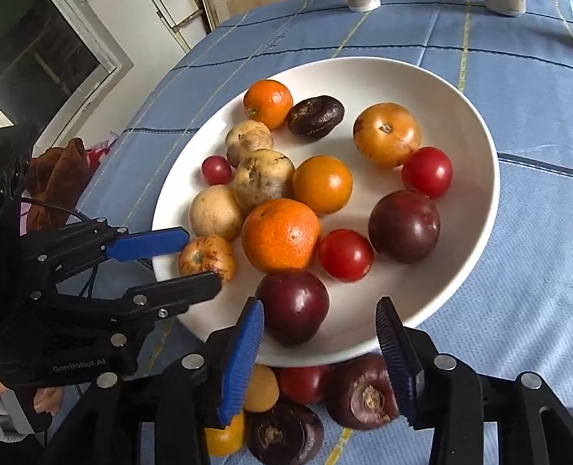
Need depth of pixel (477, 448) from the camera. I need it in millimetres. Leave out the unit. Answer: 41
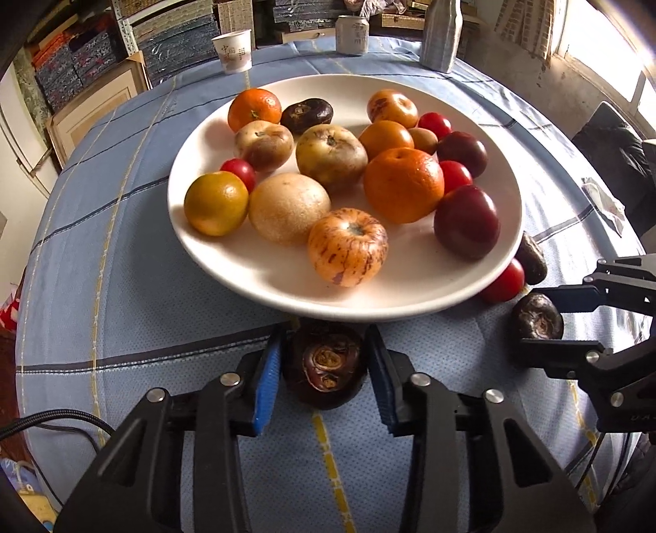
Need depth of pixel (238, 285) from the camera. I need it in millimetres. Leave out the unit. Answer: 103
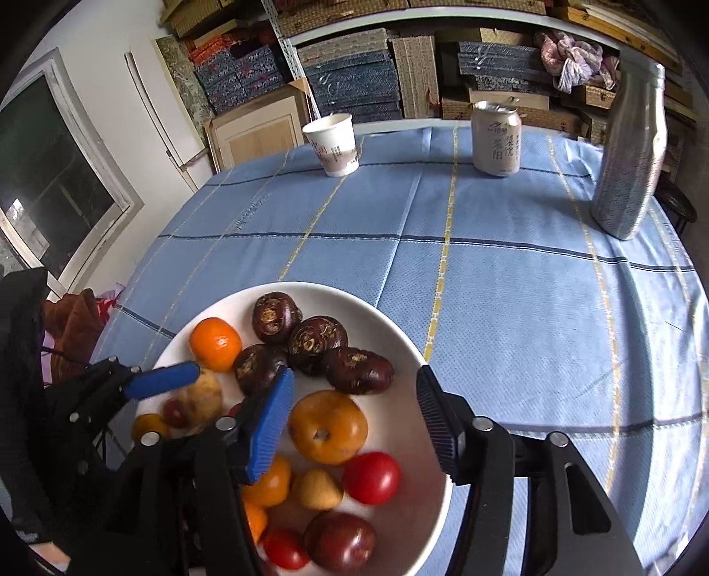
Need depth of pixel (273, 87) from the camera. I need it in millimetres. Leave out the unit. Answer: 1007
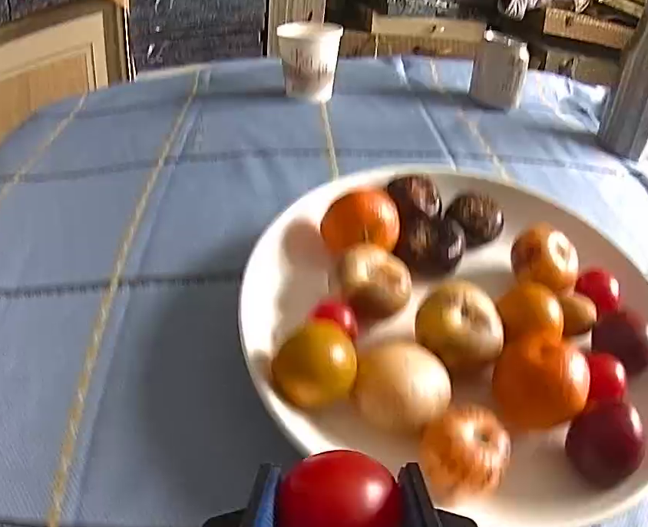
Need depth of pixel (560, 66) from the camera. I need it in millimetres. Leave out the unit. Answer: 1275
